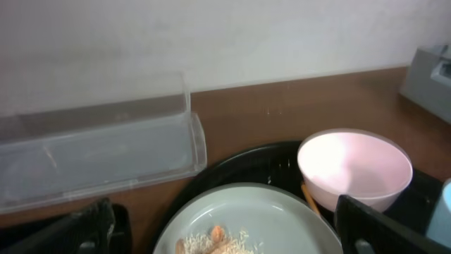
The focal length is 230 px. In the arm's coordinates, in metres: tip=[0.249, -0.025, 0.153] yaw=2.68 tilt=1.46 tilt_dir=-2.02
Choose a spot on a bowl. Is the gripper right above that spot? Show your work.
Bowl: pixel (355, 169)
Spot straight below the gripper: below the image
Offset right in the image ≈ 0.169 m
Offset up in the image ≈ 0.176 m
Image right, in the arm's axes = (cos(yaw), sin(yaw)) = (cos(2.68), sin(2.68)) = (-0.895, 0.445)
Image up, in the arm's axes = (-sin(yaw), cos(yaw)) = (-0.445, -0.895)
Move = offset right × image right + offset up × image up = 0.169 × (-0.895, 0.445) + 0.176 × (-0.445, -0.895) = (-0.230, -0.082) m
Target = tip + move = (0.249, -0.025) + (-0.230, -0.082) = (0.019, -0.107) m
Distance to move = √((-0.230)² + (-0.082)²) = 0.244 m
Lined up (within 0.02 m)? 0.244 ≥ 0.02, so no
